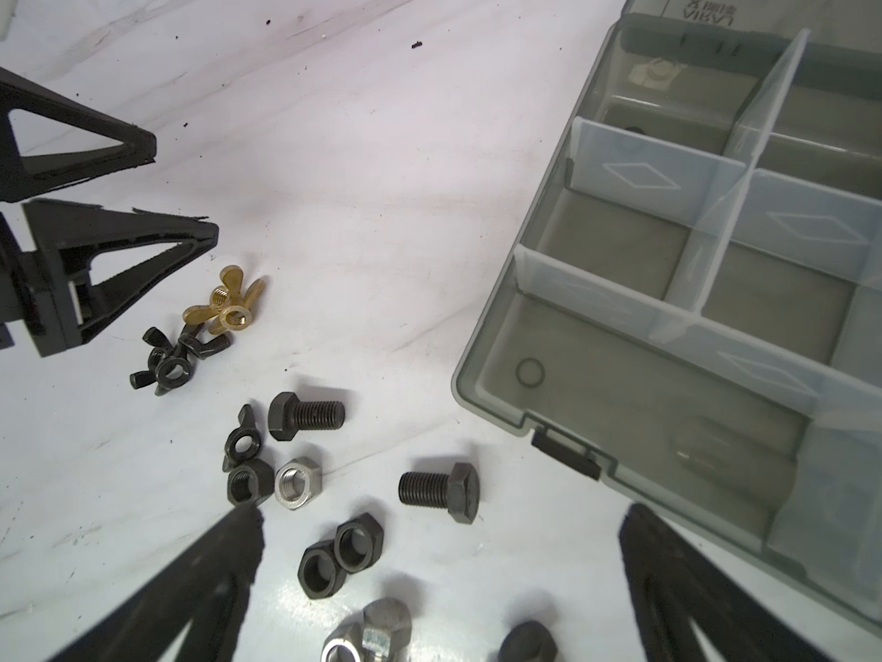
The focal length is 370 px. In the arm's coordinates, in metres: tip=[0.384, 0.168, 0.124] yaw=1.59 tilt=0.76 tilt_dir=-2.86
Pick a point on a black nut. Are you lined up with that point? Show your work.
Black nut: at (252, 481)
Spot straight below the gripper: (491, 477)
Error right in the image ≈ -0.146 m
Error up in the image ≈ -0.008 m
Image right, in the arm's axes = (cos(yaw), sin(yaw)) = (cos(1.59), sin(1.59)) = (-0.019, 1.000)
Image up, in the arm's axes = (-sin(yaw), cos(yaw)) = (-1.000, -0.019)
Move = error right × image right + error up × image up = -0.146 × (-0.019, 1.000) + (-0.008) × (-1.000, -0.019) = (0.011, -0.146) m
Goal = tip + move = (0.384, 0.168) + (0.011, -0.146) = (0.395, 0.022) m
Length of the move = √(0.011² + (-0.146)²) = 0.146 m
Lined up (within 0.02 m)? 0.146 ≥ 0.02, so no
